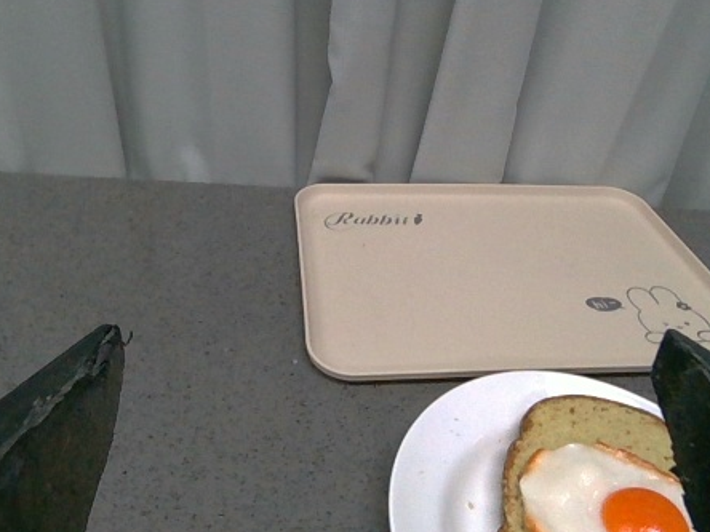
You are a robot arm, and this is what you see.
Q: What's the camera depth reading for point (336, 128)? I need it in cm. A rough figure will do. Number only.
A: 63
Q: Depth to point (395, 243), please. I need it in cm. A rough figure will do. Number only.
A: 61
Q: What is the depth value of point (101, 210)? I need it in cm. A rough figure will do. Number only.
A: 61
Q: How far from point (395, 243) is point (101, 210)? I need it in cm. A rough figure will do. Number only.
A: 29
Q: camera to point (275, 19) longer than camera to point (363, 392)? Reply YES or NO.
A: YES
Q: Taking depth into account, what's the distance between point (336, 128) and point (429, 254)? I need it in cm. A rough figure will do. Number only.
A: 16
